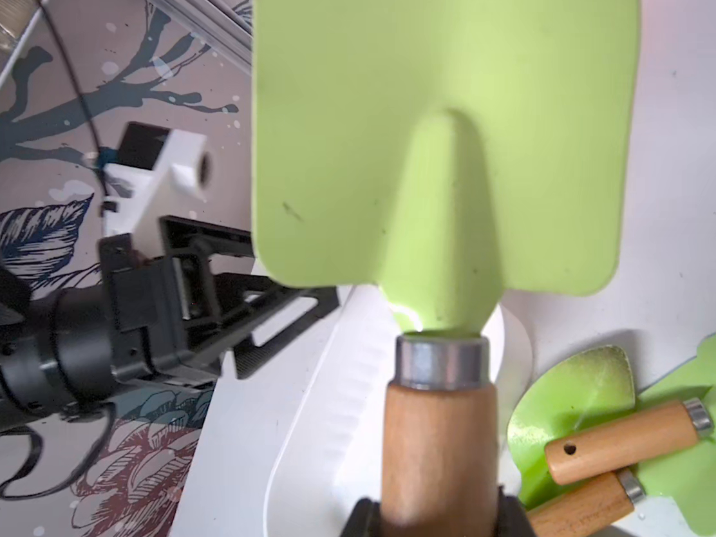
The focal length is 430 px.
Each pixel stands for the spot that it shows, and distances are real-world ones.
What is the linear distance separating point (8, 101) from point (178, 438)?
1.431ft

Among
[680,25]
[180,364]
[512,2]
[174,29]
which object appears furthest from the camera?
[174,29]

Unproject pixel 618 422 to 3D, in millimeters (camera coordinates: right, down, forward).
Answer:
(149, 81, 225)

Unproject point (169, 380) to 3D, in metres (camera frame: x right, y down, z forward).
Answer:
(-0.088, 0.050, 0.227)

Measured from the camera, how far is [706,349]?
0.218 metres

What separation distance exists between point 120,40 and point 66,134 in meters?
0.138

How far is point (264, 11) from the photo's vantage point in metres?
0.077

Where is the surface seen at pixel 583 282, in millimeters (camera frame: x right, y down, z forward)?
(43, 2, 76)

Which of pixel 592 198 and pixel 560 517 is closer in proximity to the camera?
pixel 592 198

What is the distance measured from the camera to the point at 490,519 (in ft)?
0.220

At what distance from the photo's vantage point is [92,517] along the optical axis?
0.605 meters

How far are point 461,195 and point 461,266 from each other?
0.011 m

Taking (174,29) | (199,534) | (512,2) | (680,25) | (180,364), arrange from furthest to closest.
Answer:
(174,29), (199,534), (680,25), (180,364), (512,2)

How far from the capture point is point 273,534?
0.346 m

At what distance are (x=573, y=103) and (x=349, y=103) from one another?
39mm

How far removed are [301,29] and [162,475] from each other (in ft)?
2.298

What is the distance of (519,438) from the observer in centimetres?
26.6

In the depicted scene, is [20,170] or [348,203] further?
[20,170]

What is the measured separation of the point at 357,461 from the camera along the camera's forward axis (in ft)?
1.232

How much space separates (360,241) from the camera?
79 millimetres

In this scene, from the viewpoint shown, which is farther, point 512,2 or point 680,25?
point 680,25

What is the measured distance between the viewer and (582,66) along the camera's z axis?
71mm

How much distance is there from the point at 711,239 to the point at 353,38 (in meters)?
0.271
